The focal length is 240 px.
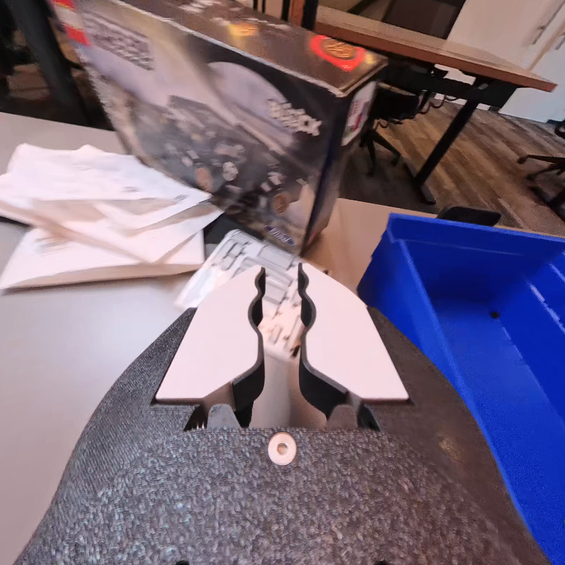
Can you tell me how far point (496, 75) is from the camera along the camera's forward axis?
1.09 metres

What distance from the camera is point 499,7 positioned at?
293.1cm

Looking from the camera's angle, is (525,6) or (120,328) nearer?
(120,328)

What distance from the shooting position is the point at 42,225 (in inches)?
7.78

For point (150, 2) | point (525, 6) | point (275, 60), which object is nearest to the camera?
point (275, 60)

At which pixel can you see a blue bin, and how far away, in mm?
[477,305], 299 mm

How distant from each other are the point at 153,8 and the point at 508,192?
296.8cm

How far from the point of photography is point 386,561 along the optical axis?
0.04m

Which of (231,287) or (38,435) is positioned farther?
(38,435)

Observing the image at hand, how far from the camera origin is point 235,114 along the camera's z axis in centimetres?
16.2

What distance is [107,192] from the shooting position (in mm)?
204

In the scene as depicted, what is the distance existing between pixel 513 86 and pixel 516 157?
7.267 feet

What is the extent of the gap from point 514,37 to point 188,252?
17.497ft

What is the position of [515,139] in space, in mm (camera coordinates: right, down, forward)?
(3051, -1872, 3105)

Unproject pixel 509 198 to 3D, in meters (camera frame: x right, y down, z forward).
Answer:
(1.975, -0.731, 2.062)

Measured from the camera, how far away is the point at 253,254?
22.1 centimetres

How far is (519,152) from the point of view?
9.242 ft

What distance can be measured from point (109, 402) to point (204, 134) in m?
0.20
